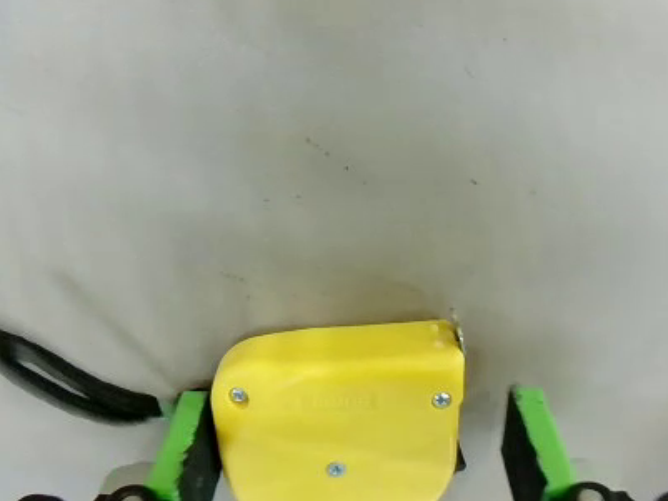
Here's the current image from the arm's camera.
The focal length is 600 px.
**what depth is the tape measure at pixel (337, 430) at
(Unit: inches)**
5.2

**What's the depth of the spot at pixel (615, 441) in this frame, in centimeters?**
16.8

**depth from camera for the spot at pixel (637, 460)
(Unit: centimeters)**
17.2

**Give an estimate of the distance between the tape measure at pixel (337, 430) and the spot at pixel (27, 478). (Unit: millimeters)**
111

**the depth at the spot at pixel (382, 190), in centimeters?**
13.6

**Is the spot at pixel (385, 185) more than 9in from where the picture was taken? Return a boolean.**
False

